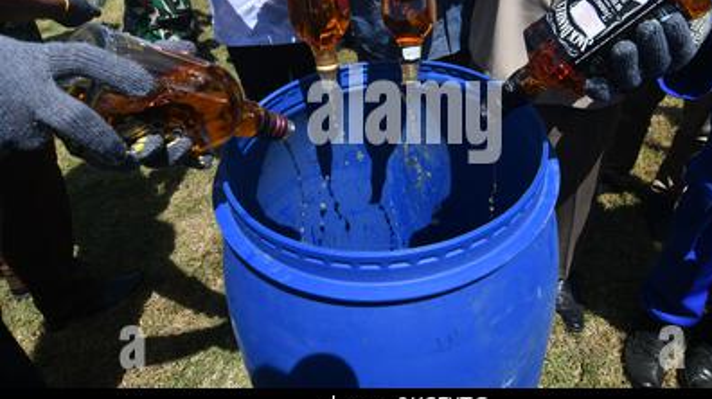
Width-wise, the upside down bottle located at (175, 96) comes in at 10.2 cm.
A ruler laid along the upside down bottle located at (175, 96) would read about 30.0 cm.
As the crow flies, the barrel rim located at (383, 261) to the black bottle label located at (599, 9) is 37.5 cm.
